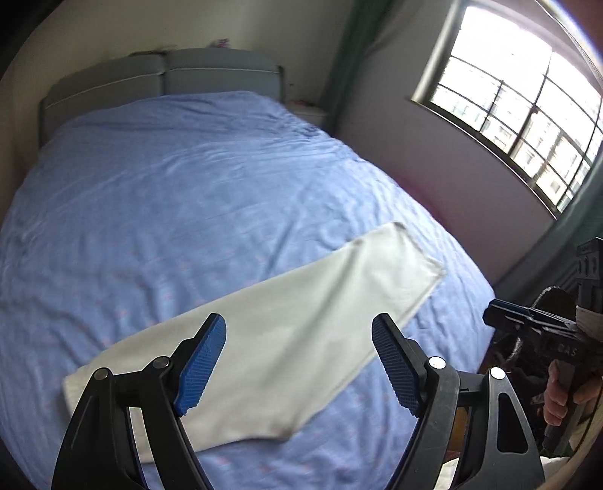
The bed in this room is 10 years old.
1. How far into the scene is pixel (385,83), counting from the camera? [centimeters] Roughly is fine. Tell me briefly.
Pixel (385,83) has a depth from the camera of 145 centimetres.
2. farther from camera: the bed at (170,189) or the dark curtain at (339,64)? Use a full sentence.
Of the pair the bed at (170,189) and the dark curtain at (339,64), the one farther out is the dark curtain.
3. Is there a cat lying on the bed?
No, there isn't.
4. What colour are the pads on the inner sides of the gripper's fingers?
Blue.
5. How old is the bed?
The bed is 10 years old.
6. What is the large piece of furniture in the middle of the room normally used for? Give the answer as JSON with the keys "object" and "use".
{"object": "bed", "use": "sleeping or resting"}
7. Work out how far pixel (365,257) is from the camera's viewpoint. [centimeters] Roughly is fine. Tell me briefly.
The z-distance from the camera to pixel (365,257) is 59 centimetres.
